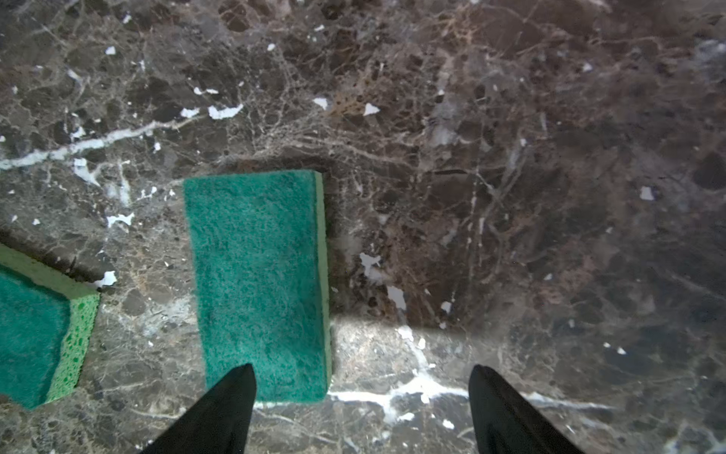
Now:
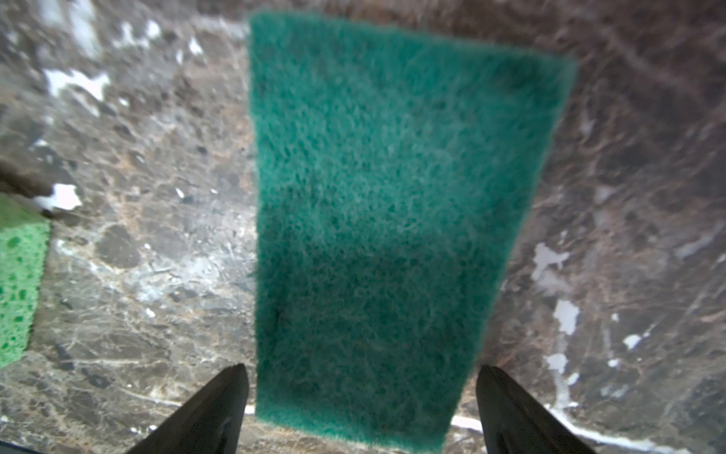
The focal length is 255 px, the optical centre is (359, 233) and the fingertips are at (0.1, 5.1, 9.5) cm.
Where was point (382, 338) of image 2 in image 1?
[265, 320]
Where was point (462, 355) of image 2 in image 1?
[310, 322]
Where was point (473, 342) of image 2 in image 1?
[313, 312]
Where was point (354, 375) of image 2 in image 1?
[256, 349]
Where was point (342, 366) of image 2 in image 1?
[248, 344]
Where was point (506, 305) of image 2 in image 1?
[357, 296]
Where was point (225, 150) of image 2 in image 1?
[187, 236]
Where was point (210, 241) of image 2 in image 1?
[183, 288]
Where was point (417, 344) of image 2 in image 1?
[284, 320]
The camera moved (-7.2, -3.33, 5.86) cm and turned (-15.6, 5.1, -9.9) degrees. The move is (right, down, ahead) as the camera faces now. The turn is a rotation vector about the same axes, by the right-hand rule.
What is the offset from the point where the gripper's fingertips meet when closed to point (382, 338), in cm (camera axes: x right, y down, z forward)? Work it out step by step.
Match in image 1: (265, 320)
Lens distortion: small
With the camera's turn undone = (265, 320) rotated by (15.6, -5.1, 9.9) degrees = (236, 231)
Parallax in x = 236 - 382 = -146 px
Pixels from centre = 236 - 359 = -123 px
Depth = (focal length * move right - pixels from centre * move ahead) / parallax = (255 * (-7.2) - (-123) * 5.86) / (-146) = (-1836 - (-720.78)) / (-146) = -1115.22 / (-146) = 7.6 cm
Right of the camera ≈ 0.7 cm
Down from the camera ≈ 2.9 cm
From the fingertips = (right, down, depth) - fingertips = (0.7, 2.9, 7.6) - (0.1, 5.1, 9.5) = (0.6, -2.2, -1.9) cm
Between the fingers? no
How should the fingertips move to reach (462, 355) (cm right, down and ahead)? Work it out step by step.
Match in image 1: (310, 322)
Lens distortion: small
With the camera's turn undone = (310, 322) rotated by (15.6, -5.1, 9.9) degrees = (281, 239)
Parallax in x = 281 - 462 = -181 px
Pixels from centre = 281 - 359 = -78 px
Depth = (focal length * move right - pixels from centre * move ahead) / parallax = (255 * (-7.2) - (-78) * 5.86) / (-181) = (-1836 - (-457.08)) / (-181) = -1378.92 / (-181) = 7.6 cm
Right of the camera ≈ 3.1 cm
Down from the camera ≈ 3.4 cm
From the fingertips = (right, down, depth) - fingertips = (3.1, 3.4, 7.6) - (0.1, 5.1, 9.5) = (3.0, -1.7, -1.9) cm
Between the fingers? no
